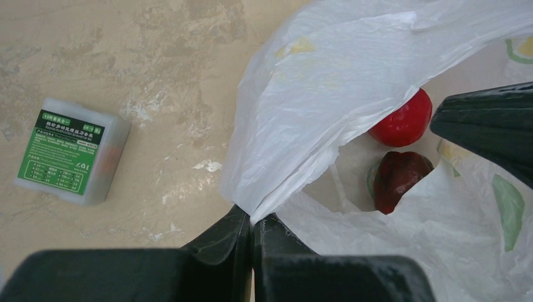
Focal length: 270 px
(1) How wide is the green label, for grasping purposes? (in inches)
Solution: Approx. 2.9 in
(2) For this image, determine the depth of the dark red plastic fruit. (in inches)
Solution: Approx. 11.5 in
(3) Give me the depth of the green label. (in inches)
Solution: Approx. 11.8 in
